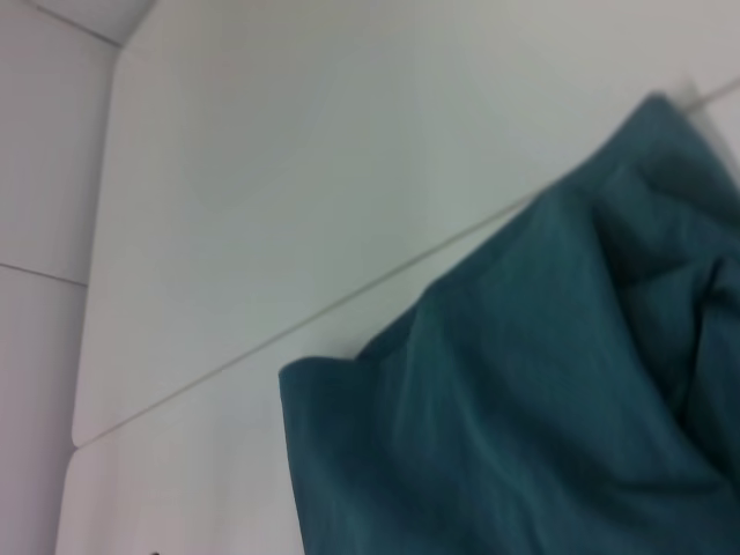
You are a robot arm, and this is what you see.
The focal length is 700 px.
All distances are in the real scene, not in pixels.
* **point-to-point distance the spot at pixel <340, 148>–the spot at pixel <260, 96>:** 0.171 m.
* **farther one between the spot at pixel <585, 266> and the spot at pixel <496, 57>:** The spot at pixel <496, 57>.
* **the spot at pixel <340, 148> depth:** 0.528 m.
